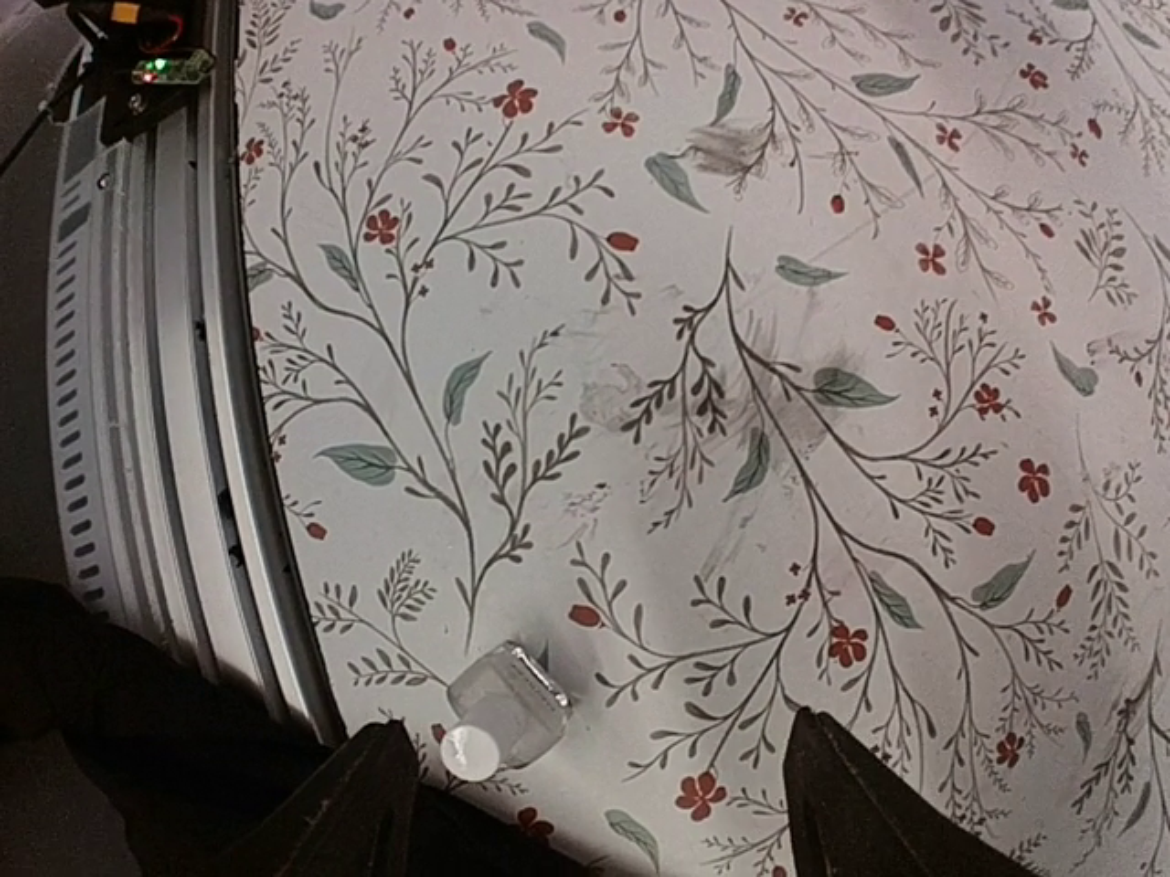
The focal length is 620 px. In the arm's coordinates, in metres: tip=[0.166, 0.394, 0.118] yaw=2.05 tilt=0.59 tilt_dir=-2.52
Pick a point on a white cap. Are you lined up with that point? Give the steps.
White cap: at (472, 750)
Spot straight below the gripper: (625, 639)
Offset right in the image ≈ -0.035 m
Offset up in the image ≈ -0.017 m
Image right, in the arm's axes = (cos(yaw), sin(yaw)) = (cos(2.05), sin(2.05)) = (-0.461, 0.887)
Image up, in the arm's axes = (-sin(yaw), cos(yaw)) = (-0.887, -0.461)
Move = offset right * image right + offset up * image up = -0.035 * (-0.461, 0.887) + (-0.017) * (-0.887, -0.461) = (0.031, -0.023) m
Goal = tip + move = (0.166, 0.394) + (0.031, -0.023) = (0.197, 0.371) m
Distance to move = sqrt(0.031^2 + (-0.023)^2) = 0.039 m
Lined up (within 0.02 m)? 0.039 >= 0.02, so no
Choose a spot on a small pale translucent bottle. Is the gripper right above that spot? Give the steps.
Small pale translucent bottle: at (514, 713)
Spot straight below the gripper: (625, 639)
Offset right in the image ≈ -0.028 m
Offset up in the image ≈ -0.013 m
Image right, in the arm's axes = (cos(yaw), sin(yaw)) = (cos(2.05), sin(2.05)) = (-0.461, 0.887)
Image up, in the arm's axes = (-sin(yaw), cos(yaw)) = (-0.887, -0.461)
Move = offset right * image right + offset up * image up = -0.028 * (-0.461, 0.887) + (-0.013) * (-0.887, -0.461) = (0.024, -0.019) m
Goal = tip + move = (0.166, 0.394) + (0.024, -0.019) = (0.190, 0.375) m
Distance to move = sqrt(0.024^2 + (-0.019)^2) = 0.031 m
Lined up (within 0.02 m)? 0.031 >= 0.02, so no
